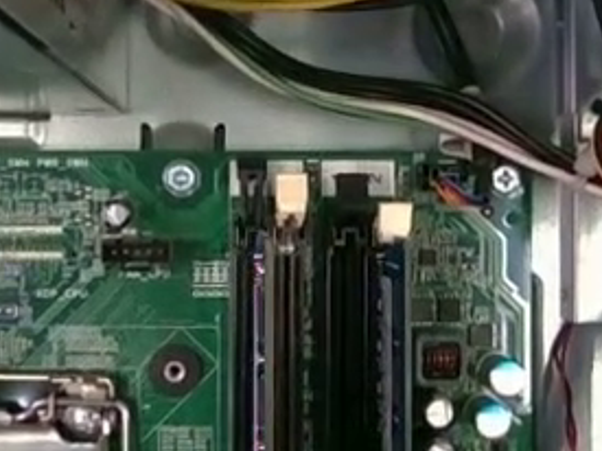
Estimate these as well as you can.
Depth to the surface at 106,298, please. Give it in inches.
Approx. 7.6 in
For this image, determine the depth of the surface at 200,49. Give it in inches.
Approx. 7.9 in
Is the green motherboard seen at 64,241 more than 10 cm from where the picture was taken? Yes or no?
Yes
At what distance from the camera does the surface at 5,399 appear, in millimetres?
Approx. 189 mm
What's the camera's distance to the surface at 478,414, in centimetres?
Approx. 19.3 cm
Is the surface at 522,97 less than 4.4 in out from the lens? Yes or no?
No
